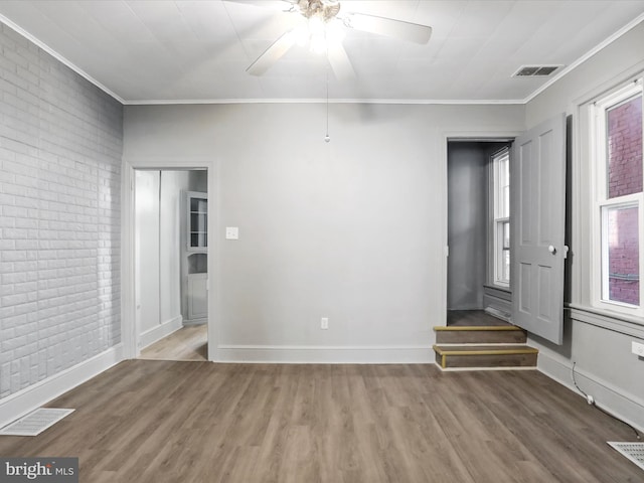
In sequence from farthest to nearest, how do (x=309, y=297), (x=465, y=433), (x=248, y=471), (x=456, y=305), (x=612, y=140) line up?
(x=456, y=305), (x=309, y=297), (x=612, y=140), (x=465, y=433), (x=248, y=471)

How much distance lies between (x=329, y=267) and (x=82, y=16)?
9.07 feet

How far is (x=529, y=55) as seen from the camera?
290cm

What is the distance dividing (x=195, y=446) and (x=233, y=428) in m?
0.28

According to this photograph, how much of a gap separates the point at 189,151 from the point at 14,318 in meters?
2.09

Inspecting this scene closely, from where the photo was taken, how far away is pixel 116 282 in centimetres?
374

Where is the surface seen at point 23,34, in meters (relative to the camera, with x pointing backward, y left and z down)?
(-2.57, 2.09, -1.45)

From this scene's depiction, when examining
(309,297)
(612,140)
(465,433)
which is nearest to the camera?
(465,433)

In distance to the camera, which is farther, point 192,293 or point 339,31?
point 192,293

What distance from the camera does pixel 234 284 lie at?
3771 millimetres

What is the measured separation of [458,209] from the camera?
195 inches

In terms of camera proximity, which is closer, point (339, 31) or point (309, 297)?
point (339, 31)

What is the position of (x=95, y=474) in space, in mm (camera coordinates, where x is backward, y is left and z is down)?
(-1912, 1182, 1213)

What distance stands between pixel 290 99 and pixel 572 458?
11.9 feet

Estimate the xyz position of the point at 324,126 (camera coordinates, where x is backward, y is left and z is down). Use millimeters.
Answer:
(-3791, -26, -1189)

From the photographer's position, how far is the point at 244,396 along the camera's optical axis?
2.91 meters

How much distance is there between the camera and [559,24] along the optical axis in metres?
2.48

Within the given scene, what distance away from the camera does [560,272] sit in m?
3.06

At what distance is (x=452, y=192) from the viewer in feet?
16.3

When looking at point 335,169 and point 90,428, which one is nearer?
point 90,428

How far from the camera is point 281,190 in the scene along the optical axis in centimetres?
380

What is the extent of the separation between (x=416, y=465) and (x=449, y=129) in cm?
311

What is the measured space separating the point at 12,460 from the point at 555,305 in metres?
3.91
